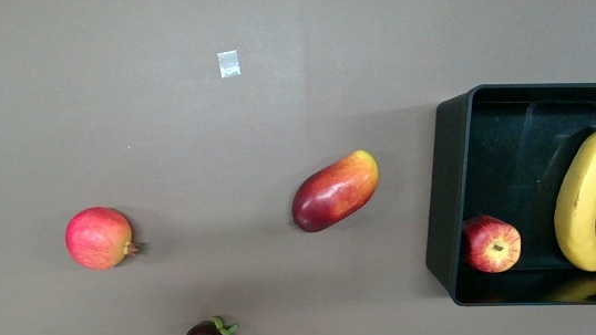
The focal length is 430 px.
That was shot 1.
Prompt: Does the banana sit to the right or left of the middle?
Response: Right

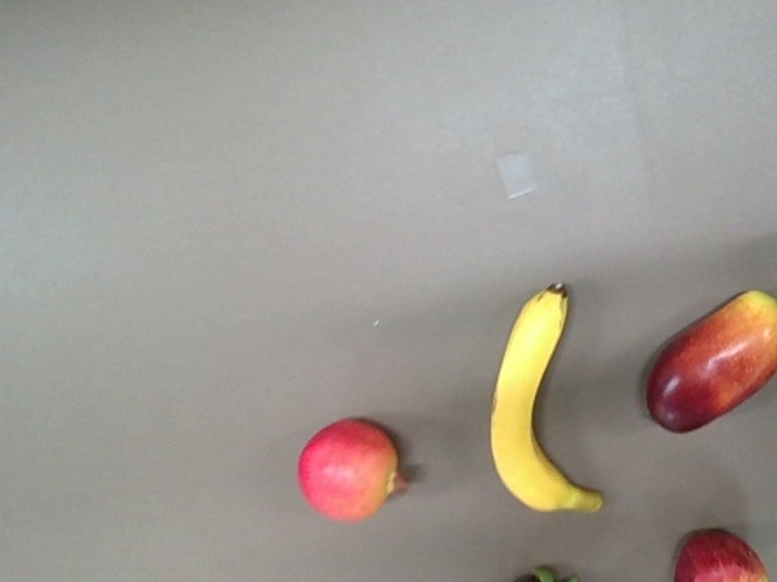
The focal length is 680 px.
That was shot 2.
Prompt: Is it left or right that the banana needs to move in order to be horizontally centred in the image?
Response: Left

